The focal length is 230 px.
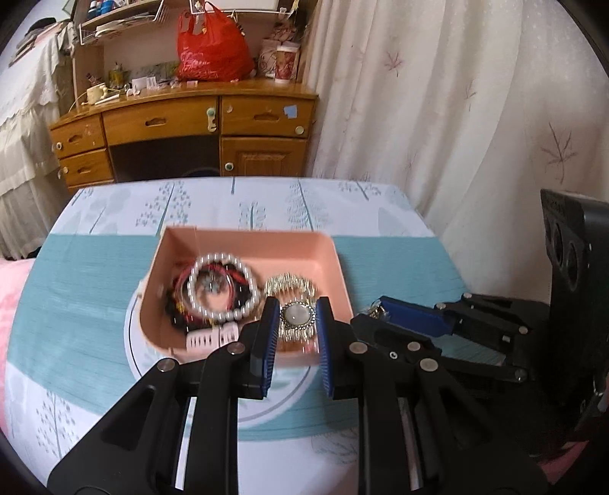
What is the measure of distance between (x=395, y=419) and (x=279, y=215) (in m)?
0.298

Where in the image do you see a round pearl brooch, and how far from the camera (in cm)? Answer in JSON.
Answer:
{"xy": [296, 315], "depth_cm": 13.0}

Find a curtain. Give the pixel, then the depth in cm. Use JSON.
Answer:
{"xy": [438, 114], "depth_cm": 32.4}

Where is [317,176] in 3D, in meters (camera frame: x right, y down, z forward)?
(0.070, -0.232, 0.833)

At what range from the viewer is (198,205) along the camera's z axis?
317 mm

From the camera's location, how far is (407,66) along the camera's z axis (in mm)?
375

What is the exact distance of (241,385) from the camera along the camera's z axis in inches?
2.64

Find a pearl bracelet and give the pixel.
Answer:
[221, 289]

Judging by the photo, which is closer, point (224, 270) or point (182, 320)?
point (182, 320)

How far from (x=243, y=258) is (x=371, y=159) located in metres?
0.453

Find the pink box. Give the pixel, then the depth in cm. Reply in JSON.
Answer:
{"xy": [244, 240], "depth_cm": 24.2}

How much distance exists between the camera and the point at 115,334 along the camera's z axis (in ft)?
0.550

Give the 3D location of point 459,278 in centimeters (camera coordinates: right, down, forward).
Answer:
(24.6, 5.9, 29.0)

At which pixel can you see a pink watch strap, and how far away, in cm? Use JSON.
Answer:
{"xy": [209, 337], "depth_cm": 14.5}

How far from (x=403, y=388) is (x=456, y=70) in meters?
0.462

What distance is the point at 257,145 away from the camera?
82.8cm

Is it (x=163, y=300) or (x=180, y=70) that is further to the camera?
(x=180, y=70)

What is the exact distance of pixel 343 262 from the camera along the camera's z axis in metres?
0.283

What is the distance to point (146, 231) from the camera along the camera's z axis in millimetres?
268

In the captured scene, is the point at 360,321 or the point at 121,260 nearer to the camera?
the point at 360,321

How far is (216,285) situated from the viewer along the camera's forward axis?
0.723 feet

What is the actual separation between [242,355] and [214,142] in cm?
87.6

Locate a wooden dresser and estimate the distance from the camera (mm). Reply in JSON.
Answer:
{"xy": [183, 130], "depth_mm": 715}
